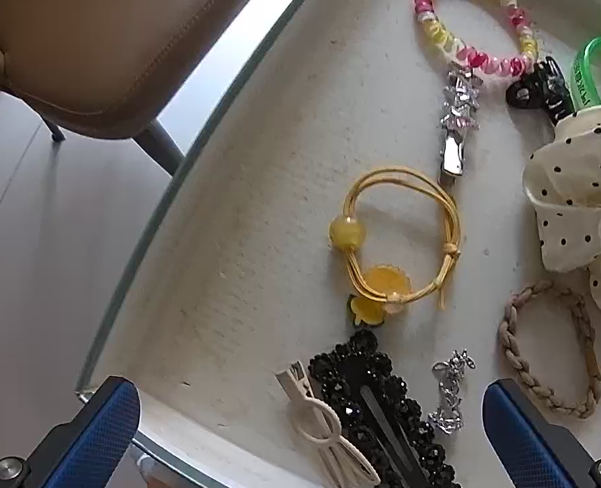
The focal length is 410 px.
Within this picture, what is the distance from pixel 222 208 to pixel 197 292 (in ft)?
0.114

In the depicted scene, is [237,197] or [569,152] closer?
[569,152]

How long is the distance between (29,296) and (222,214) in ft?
2.697

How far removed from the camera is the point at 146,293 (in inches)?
5.68

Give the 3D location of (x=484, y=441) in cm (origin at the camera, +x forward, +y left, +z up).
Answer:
(14.0, -7.3, -7.8)

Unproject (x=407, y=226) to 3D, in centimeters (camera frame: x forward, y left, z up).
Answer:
(15.7, -4.2, 0.7)

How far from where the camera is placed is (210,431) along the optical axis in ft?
0.487

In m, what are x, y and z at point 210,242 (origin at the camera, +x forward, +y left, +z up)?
(0.163, 0.036, 0.001)

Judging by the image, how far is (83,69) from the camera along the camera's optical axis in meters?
0.333

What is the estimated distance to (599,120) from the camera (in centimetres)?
11.0

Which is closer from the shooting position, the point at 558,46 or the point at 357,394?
the point at 357,394

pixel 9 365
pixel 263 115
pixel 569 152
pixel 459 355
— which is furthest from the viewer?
pixel 9 365

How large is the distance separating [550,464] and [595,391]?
103 millimetres

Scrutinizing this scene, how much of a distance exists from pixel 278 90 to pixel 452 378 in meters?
0.140

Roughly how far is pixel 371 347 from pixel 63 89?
0.370 metres

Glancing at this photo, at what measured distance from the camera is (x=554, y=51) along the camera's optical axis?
0.172m

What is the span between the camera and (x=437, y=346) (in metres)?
0.148

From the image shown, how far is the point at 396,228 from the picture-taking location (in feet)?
0.517

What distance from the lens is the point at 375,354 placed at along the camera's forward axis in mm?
146

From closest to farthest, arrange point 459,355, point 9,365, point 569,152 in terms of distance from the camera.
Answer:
point 569,152, point 459,355, point 9,365

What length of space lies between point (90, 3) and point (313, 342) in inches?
16.76

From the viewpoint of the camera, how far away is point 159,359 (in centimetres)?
15.5

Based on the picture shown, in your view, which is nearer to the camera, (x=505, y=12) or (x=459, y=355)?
(x=459, y=355)
